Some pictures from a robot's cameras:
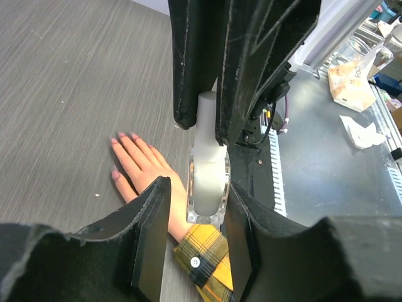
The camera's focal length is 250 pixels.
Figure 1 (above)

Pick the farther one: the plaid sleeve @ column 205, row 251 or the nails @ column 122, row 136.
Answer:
the nails
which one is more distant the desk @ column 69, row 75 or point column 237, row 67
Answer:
the desk @ column 69, row 75
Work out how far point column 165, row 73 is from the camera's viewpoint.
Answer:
52.2 cm
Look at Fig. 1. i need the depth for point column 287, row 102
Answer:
60.9 cm
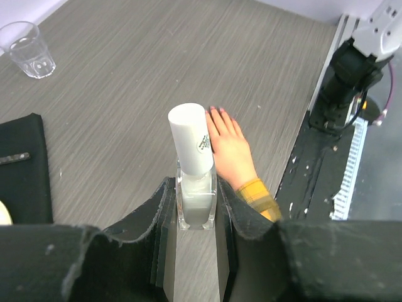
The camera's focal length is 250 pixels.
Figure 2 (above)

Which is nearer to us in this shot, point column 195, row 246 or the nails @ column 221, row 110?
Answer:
point column 195, row 246
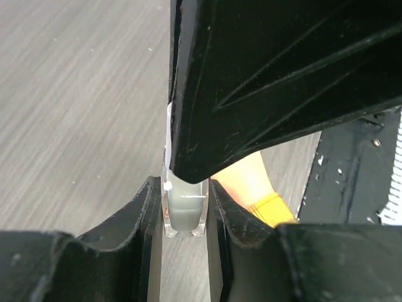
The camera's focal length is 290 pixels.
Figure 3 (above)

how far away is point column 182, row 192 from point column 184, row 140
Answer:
3.3 cm
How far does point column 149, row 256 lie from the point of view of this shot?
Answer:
8.9 cm
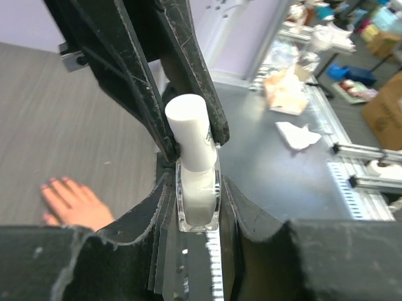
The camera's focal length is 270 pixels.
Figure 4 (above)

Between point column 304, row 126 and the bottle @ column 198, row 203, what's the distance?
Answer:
70.9 cm
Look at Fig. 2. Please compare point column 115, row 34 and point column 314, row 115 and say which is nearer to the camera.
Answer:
point column 314, row 115
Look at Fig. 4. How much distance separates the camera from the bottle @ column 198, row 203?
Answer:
11.7 cm
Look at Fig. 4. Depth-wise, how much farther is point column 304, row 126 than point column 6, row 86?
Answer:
15.2 cm
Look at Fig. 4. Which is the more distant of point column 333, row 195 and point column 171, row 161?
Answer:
point column 333, row 195
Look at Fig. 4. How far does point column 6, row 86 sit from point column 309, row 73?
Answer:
86.8 cm
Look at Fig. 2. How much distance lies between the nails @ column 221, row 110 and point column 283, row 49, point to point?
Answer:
26.0 cm
